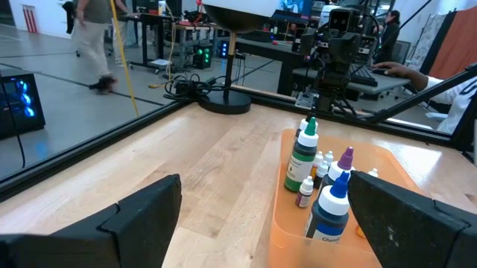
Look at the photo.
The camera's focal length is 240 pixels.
distance camera the small bottle at x=303, y=196
A) 13.5 in
B) 7.5 in
A
L/R offset to the small bottle at x=303, y=196 from the tips?
A) 3.1 in to the left
B) 3.1 in to the right
B
